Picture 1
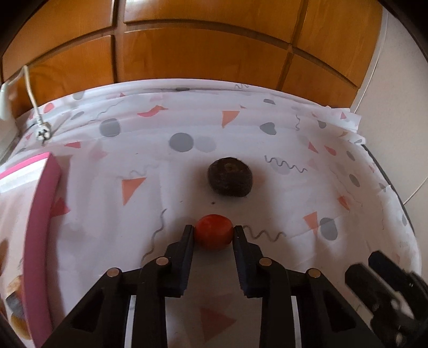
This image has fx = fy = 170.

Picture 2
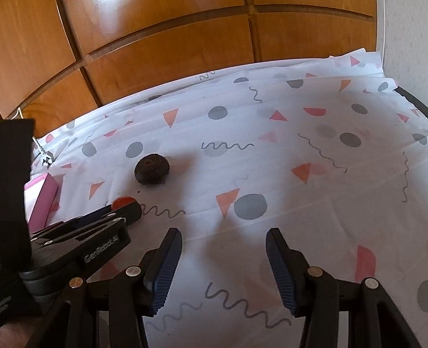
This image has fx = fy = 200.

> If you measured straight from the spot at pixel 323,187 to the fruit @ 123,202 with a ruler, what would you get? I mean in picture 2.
about 20.1 cm
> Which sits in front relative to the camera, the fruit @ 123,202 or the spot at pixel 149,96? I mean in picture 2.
the fruit @ 123,202
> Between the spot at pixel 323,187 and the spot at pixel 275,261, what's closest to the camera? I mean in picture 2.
the spot at pixel 275,261
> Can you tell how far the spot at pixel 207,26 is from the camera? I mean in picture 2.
about 33.5 cm
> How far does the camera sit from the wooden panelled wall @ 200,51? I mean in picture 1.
about 24.7 cm
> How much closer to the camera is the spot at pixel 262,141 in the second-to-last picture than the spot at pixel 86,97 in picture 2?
17.3 cm
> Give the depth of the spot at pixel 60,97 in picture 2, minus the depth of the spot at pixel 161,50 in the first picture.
14.5 cm
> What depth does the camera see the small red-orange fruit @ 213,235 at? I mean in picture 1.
about 10.7 cm
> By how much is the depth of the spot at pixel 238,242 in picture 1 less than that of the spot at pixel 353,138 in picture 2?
12.0 cm
